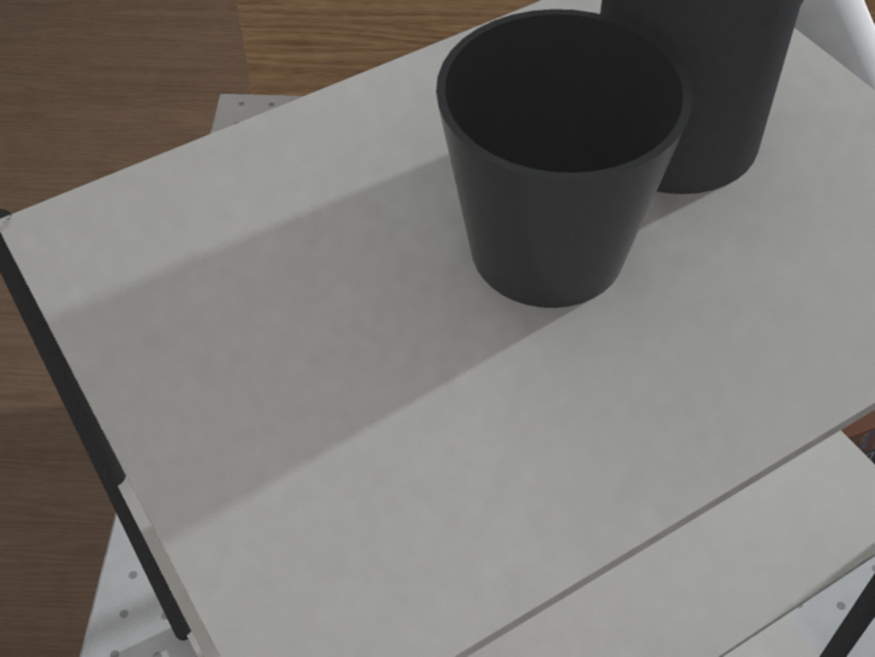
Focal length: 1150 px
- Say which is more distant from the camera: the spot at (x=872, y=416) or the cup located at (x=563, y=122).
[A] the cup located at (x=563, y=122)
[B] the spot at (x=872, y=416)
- B
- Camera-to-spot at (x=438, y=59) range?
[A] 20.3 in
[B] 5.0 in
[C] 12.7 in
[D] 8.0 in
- A
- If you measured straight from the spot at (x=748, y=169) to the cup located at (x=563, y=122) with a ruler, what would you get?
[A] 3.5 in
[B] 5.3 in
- A
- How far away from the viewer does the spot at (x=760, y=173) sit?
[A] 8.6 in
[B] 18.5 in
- B
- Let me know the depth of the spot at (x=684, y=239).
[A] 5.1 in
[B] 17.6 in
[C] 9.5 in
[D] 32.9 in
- B
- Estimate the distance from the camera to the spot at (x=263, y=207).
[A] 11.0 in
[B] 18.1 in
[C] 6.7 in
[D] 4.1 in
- B
